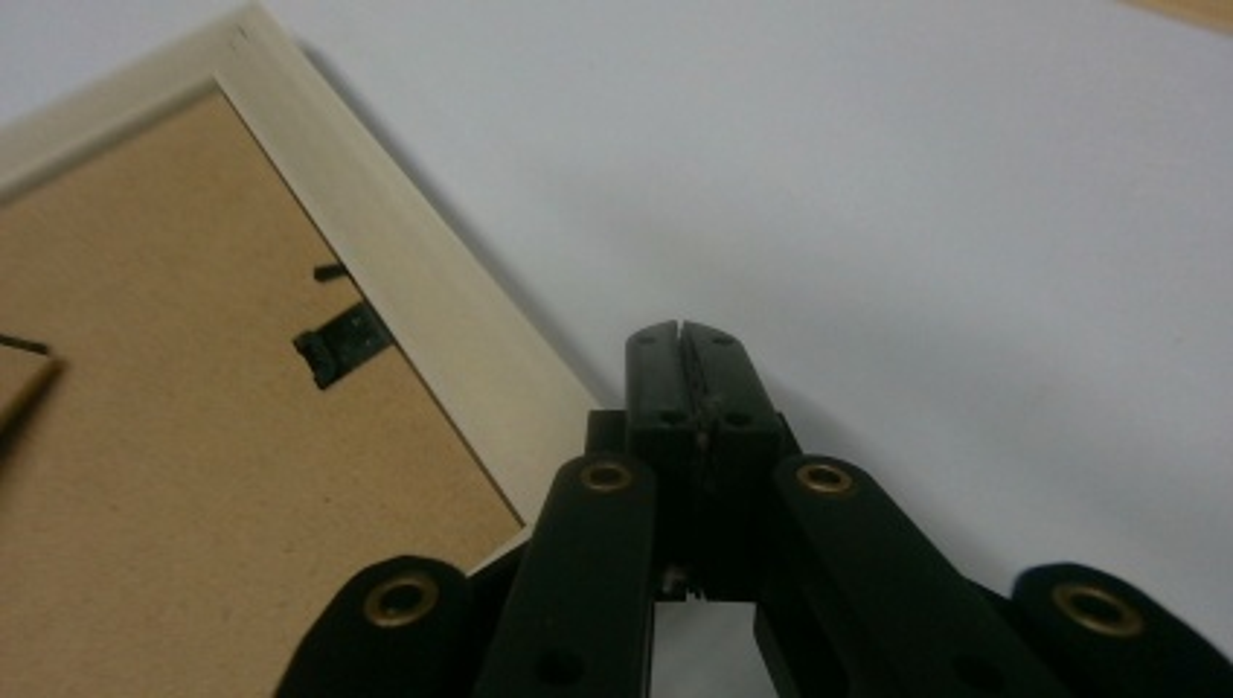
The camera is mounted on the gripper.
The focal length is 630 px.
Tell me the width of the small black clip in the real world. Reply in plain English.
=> The width of the small black clip is 1.9 cm.
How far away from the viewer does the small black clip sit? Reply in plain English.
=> The small black clip sits 14.8 cm from the camera.
